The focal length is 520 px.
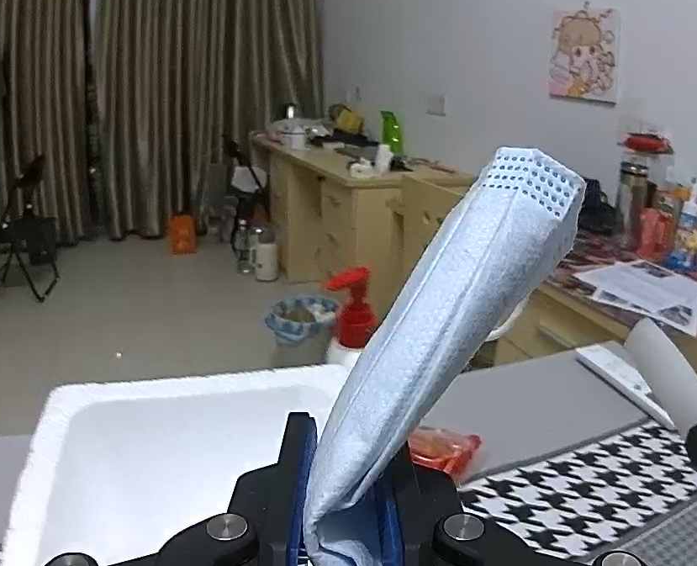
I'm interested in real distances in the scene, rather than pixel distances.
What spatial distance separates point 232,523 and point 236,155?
3.19 m

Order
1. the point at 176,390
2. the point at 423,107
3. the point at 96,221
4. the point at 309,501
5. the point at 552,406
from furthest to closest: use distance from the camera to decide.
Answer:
1. the point at 96,221
2. the point at 423,107
3. the point at 552,406
4. the point at 176,390
5. the point at 309,501

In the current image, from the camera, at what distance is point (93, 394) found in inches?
10.01

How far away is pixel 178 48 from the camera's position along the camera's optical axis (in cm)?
326.4

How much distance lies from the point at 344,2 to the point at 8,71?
2.38 metres

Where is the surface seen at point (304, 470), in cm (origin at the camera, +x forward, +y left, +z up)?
(9.3, 0.8, -3.5)

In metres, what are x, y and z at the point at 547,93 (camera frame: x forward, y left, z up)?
(1.600, -0.682, 0.649)

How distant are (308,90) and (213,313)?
2.01 m

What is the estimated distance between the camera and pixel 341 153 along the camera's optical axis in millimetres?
2495

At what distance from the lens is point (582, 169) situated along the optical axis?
1.52 meters

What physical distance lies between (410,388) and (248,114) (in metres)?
3.81

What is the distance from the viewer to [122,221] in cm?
353.0

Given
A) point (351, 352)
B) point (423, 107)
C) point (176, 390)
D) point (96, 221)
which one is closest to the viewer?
point (176, 390)

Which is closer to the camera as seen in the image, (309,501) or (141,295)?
(309,501)

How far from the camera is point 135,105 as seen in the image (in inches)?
128.28

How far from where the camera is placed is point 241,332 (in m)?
2.28

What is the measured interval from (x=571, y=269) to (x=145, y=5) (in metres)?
3.35

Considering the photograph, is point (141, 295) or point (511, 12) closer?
point (511, 12)

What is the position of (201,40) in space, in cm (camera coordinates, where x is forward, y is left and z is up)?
(328.5, 103.6, 171.9)

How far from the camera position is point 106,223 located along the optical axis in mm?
3555

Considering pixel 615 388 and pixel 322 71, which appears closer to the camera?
pixel 615 388

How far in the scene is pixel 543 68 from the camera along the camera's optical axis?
1.60 m

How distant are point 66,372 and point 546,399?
1.91 meters
